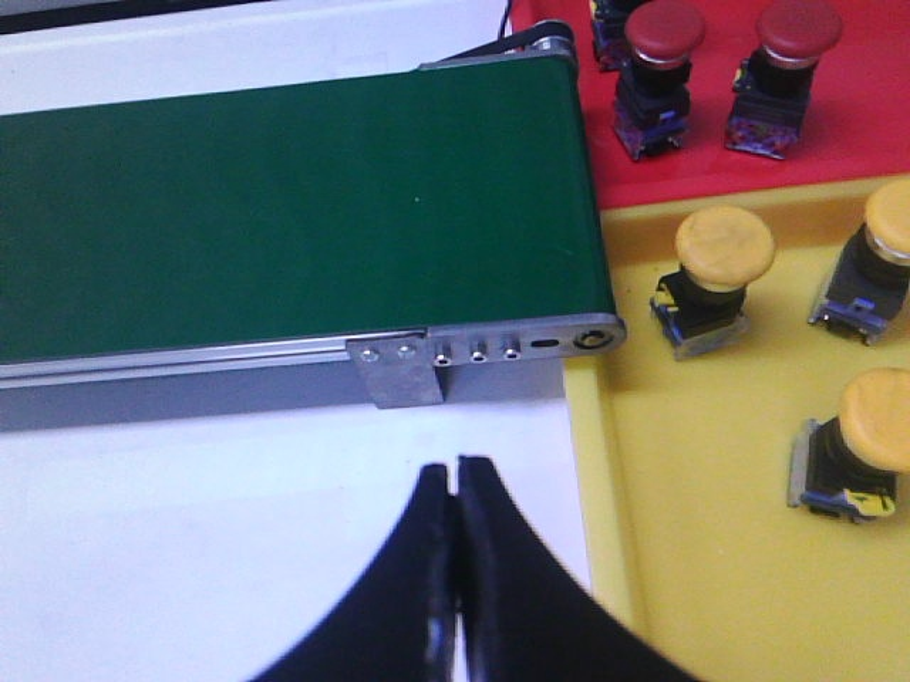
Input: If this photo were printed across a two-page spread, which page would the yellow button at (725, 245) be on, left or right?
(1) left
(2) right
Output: 2
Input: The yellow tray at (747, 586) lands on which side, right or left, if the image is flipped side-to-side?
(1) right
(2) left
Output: 2
